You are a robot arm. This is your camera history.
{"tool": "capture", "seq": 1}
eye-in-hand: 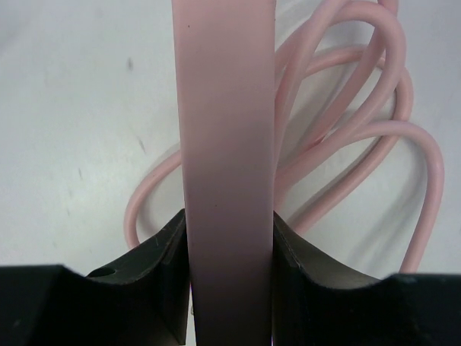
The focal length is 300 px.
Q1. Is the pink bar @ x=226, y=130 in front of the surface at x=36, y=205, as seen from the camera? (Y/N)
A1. Y.

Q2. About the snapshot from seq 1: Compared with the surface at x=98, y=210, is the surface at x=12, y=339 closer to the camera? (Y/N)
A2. Y.

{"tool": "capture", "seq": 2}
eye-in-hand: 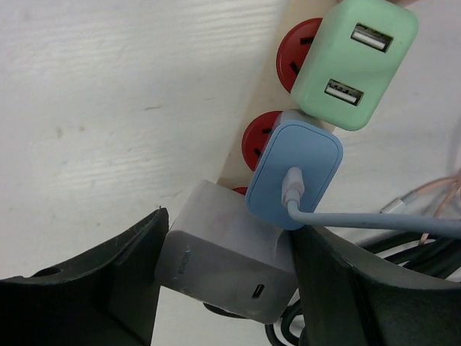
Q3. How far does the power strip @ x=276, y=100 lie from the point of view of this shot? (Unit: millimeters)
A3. 177

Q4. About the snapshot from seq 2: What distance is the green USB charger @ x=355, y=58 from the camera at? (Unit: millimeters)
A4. 107

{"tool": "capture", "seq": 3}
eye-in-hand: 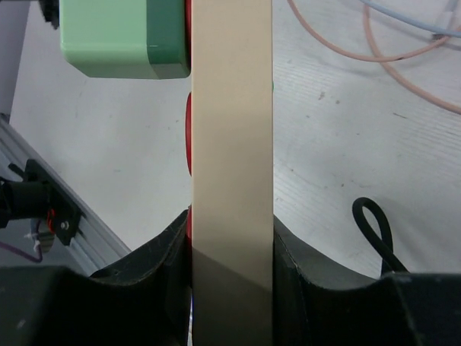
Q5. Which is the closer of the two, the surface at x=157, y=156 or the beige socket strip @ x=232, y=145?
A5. beige socket strip @ x=232, y=145

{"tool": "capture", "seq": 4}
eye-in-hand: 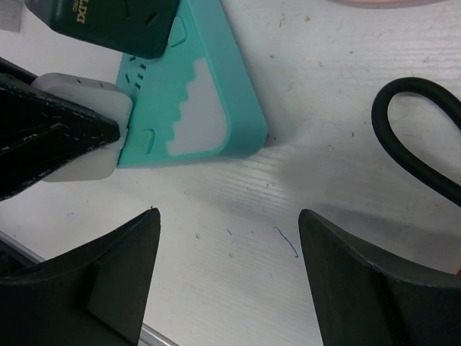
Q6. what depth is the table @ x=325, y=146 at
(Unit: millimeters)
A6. 171

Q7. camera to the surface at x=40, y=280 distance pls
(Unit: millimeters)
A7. 60

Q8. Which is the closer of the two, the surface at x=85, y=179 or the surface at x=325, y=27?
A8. surface at x=325, y=27

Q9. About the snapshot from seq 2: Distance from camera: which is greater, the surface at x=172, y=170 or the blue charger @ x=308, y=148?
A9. surface at x=172, y=170

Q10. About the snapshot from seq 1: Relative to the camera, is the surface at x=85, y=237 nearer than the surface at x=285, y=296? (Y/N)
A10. N.

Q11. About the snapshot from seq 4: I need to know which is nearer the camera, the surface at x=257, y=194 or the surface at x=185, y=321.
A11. surface at x=257, y=194

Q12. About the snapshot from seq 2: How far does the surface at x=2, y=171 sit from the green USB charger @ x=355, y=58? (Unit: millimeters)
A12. 221

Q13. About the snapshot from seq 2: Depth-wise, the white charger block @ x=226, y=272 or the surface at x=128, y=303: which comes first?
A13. surface at x=128, y=303

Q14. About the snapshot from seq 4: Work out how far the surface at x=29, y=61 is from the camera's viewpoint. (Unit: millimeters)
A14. 329

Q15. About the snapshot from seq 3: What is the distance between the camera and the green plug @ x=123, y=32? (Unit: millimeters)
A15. 103

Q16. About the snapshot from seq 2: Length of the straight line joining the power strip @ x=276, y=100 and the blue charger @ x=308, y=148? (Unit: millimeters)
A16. 75

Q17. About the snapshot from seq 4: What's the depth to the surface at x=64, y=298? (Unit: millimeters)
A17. 65

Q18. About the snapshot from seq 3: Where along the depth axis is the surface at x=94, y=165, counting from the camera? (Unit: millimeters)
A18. 455

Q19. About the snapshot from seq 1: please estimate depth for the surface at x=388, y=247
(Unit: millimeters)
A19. 177

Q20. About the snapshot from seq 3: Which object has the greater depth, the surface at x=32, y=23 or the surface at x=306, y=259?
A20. surface at x=32, y=23

